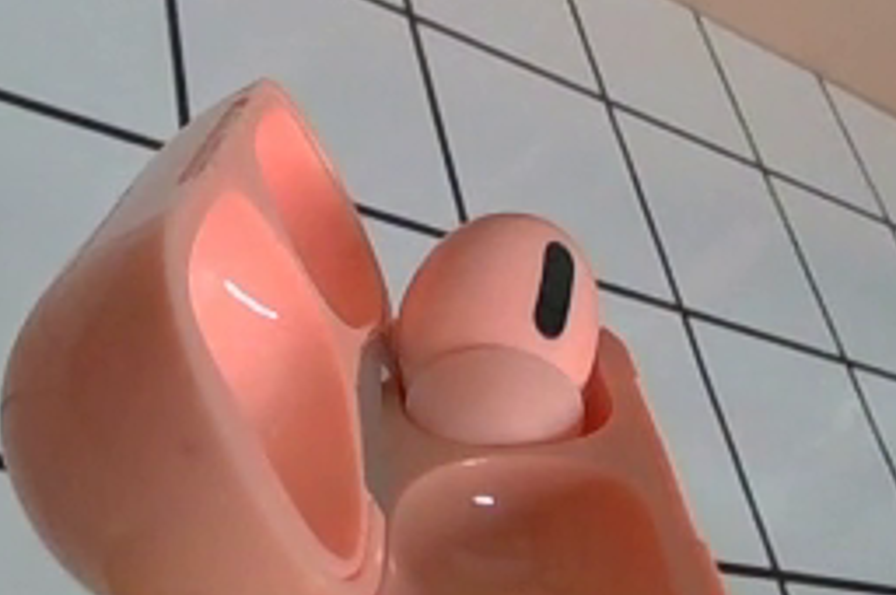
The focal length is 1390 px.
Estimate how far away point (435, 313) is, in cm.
9.6
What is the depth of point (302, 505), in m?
0.070
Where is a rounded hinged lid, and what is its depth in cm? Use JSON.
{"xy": [190, 379], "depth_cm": 6.5}
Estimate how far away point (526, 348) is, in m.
0.094
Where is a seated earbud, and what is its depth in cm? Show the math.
Pixel: (495, 320)
Edges: (397, 329), (600, 329)
Apparent size = 600 − 397 = 203 px
Real size ≈ 1.5 cm
Depth = focal length × real size ÷ apparent size = 1390 × 1.5 ÷ 203 = 10.3 cm
